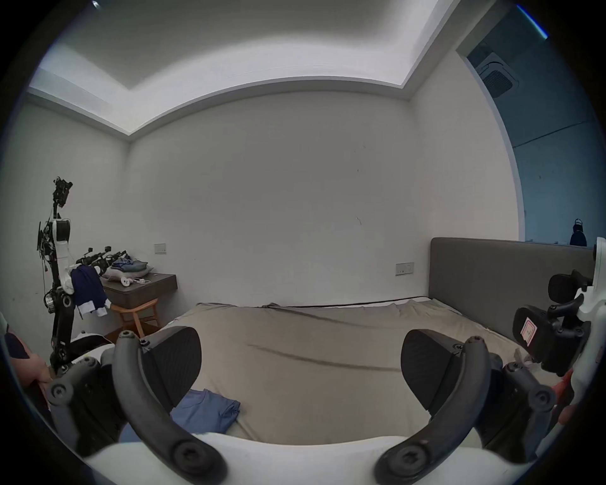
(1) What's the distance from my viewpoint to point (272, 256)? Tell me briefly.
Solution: Maybe 1.32m.
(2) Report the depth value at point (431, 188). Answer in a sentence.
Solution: Its depth is about 1.21m.
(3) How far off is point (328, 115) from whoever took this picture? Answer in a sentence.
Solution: It's about 1.23m away.
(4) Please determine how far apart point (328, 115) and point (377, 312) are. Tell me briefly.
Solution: Around 1.56m.
